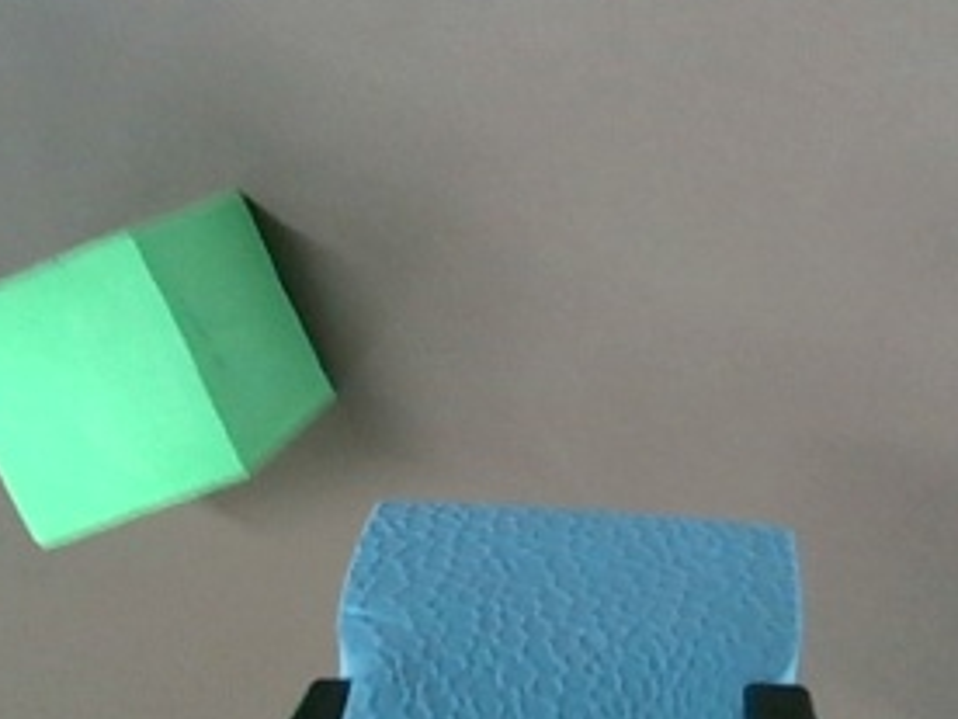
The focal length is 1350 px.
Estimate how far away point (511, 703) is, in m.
0.148
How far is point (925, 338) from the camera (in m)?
0.342
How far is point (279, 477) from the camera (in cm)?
37.9
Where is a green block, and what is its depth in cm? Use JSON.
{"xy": [137, 369], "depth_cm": 31.0}
